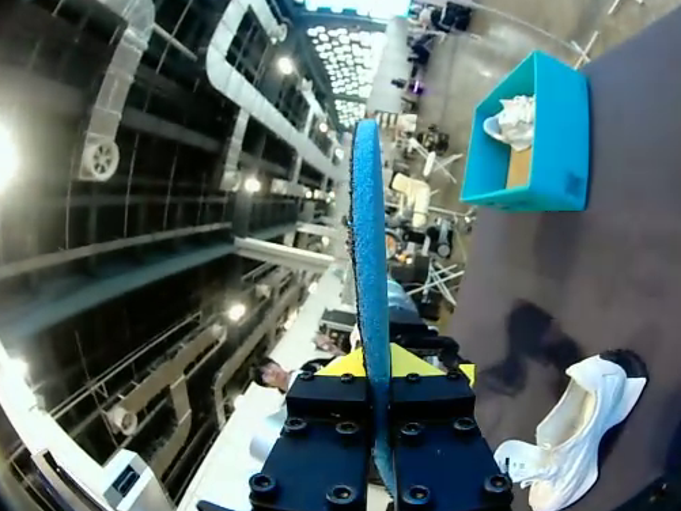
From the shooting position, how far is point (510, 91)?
0.522m

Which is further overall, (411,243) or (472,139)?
(411,243)

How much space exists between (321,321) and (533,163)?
5.220 meters

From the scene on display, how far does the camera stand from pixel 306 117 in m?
7.005

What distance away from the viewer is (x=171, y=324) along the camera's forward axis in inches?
188.36

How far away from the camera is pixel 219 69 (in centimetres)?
403.9

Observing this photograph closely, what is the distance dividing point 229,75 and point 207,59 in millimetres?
718

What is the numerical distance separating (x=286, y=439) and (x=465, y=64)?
5396 mm

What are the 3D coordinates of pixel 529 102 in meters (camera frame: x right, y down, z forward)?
(0.397, -0.331, 0.453)

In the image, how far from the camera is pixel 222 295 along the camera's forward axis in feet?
20.996

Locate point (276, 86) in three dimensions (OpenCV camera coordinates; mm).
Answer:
(-1746, -4174, 6175)

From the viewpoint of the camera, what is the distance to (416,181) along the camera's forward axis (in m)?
2.929

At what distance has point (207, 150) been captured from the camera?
4963 millimetres

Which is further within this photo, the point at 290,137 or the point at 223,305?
the point at 290,137

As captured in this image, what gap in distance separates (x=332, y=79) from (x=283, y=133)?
79.30 inches

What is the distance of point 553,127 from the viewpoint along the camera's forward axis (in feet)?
1.190

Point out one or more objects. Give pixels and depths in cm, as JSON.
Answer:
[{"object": "insole", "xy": [366, 248], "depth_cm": 7.7}]

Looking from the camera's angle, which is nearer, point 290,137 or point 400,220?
point 400,220
